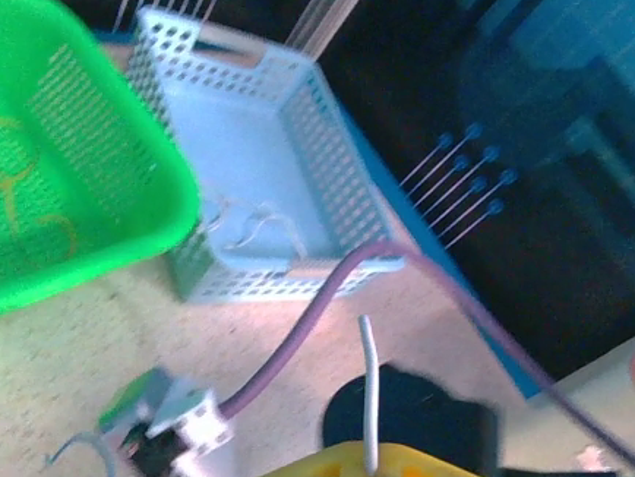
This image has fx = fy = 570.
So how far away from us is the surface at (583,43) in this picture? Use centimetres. Its depth is about 60.8 cm.
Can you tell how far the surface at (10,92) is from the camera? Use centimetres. Roughly 49.6 cm from the viewpoint.
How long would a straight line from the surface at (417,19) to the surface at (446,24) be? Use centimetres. Close to 4.5 cm.
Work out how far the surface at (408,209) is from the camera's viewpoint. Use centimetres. The camera is 78.9 cm from the surface at (408,209).
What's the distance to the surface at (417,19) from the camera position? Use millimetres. Depth: 742 mm.
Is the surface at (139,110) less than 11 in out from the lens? No
